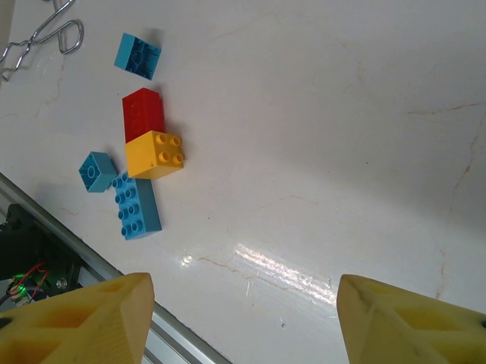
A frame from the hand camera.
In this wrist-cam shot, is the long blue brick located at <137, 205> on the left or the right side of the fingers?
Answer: Left.
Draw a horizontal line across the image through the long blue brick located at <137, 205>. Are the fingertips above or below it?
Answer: Below.
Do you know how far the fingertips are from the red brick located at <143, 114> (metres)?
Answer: Approximately 0.223 metres.
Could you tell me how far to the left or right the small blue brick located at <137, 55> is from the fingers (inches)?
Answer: Left: 4.1 inches.
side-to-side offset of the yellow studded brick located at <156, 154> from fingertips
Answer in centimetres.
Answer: Left: 7.4 centimetres.
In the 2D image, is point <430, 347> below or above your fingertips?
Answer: Below.
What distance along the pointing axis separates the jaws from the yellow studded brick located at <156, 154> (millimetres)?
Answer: Approximately 163 millimetres.
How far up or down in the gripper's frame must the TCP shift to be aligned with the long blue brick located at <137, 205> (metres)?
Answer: Down: 0.072 metres.
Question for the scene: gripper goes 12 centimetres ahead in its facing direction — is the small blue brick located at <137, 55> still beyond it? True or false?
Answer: True.
